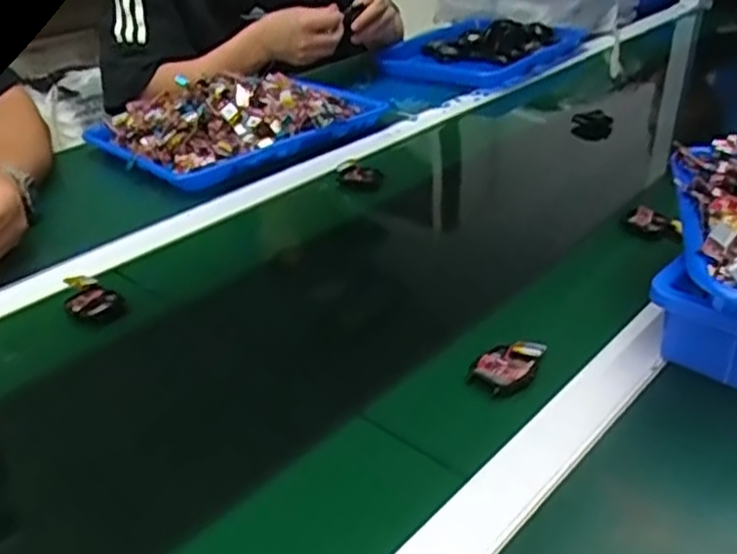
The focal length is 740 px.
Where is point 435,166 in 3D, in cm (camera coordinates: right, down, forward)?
(21.9, -36.3, 243.4)

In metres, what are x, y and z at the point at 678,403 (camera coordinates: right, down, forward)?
(0.215, 0.088, 0.515)

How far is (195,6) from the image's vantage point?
1.160 meters

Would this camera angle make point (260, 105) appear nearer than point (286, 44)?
Yes

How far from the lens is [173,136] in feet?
2.858

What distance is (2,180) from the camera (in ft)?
2.250

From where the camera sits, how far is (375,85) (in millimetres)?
1242

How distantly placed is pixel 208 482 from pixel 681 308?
108.9cm

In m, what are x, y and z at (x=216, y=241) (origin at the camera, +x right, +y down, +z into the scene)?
(-0.285, -0.067, 1.395)

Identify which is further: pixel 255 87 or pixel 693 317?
pixel 255 87

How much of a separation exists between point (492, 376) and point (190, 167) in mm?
461

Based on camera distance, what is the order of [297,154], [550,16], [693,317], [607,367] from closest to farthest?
[693,317], [607,367], [297,154], [550,16]

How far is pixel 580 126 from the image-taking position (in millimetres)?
989

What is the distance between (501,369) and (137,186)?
20.28 inches

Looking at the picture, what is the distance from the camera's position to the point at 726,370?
1.629 ft

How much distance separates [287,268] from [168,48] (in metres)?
0.546

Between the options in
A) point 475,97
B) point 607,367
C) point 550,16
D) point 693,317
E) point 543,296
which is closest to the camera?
point 693,317

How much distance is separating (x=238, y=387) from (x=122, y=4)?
27.77 inches

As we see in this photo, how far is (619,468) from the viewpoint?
44.9 centimetres

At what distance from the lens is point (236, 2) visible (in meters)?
1.251

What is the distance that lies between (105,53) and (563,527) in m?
1.057

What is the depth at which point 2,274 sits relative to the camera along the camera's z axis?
28.50 inches

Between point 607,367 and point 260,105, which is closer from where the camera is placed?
point 607,367
